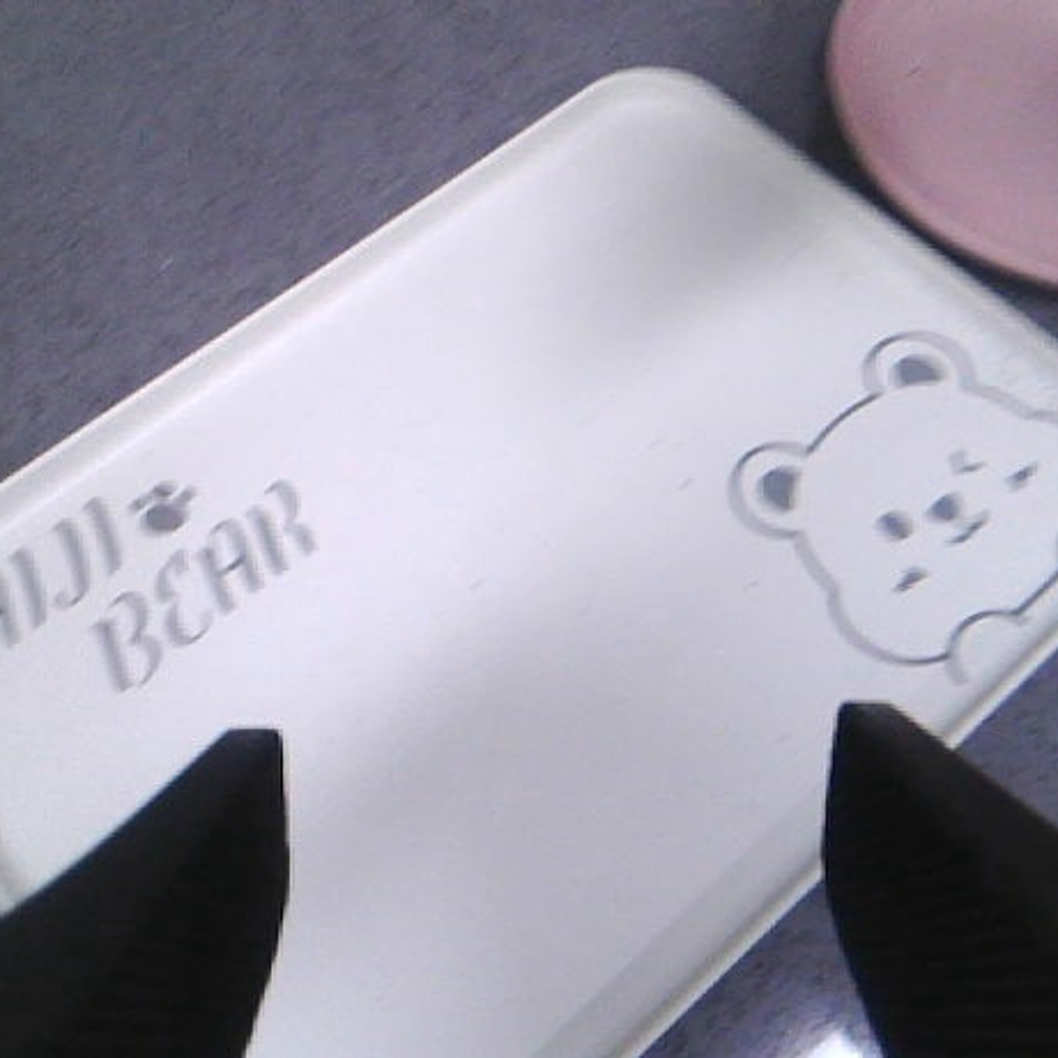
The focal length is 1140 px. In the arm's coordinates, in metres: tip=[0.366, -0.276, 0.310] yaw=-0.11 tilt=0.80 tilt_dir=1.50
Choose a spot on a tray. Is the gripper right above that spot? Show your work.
Tray: at (640, 458)
Spot straight below the gripper: (556, 933)
Offset right in the picture ≈ 0.027 m
Offset up in the picture ≈ 0.152 m
Picture right, in the arm's axes = (cos(yaw), sin(yaw)) = (cos(-0.11), sin(-0.11)) = (0.994, -0.110)
Picture up, in the arm's axes = (-sin(yaw), cos(yaw)) = (0.110, 0.994)
Move = offset right × picture right + offset up × picture up = 0.027 × (0.994, -0.110) + 0.152 × (0.110, 0.994) = (0.044, 0.148) m
Goal = tip + move = (0.366, -0.276) + (0.044, 0.148) = (0.410, -0.128) m
Length of the move = √(0.044² + 0.148²) = 0.154 m
Lined up (within 0.02 m)? 0.154 ≥ 0.02, so no
